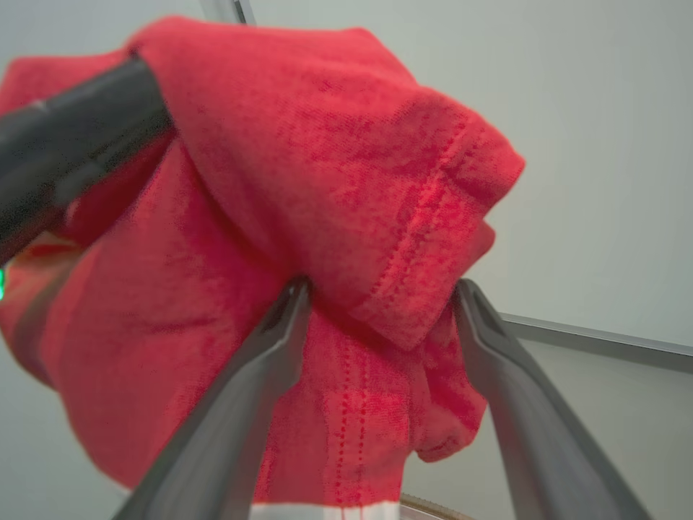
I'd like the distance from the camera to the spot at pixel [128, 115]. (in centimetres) The z-distance from the camera to the spot at pixel [128, 115] is 7.5 centimetres.
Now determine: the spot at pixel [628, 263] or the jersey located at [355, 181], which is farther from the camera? Comparing how far the spot at pixel [628, 263] and the jersey located at [355, 181] are from the camera, the farther is the spot at pixel [628, 263].
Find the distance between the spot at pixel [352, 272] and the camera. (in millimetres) The estimated depth of the spot at pixel [352, 272] from the camera is 95 millimetres.
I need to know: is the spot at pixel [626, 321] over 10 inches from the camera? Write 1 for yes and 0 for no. 1
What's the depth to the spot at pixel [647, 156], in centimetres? The spot at pixel [647, 156] is at a depth of 43.9 centimetres.
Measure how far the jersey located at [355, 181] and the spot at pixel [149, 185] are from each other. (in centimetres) As the crow flies, the jersey located at [355, 181] to the spot at pixel [149, 185] is 5.1 centimetres.
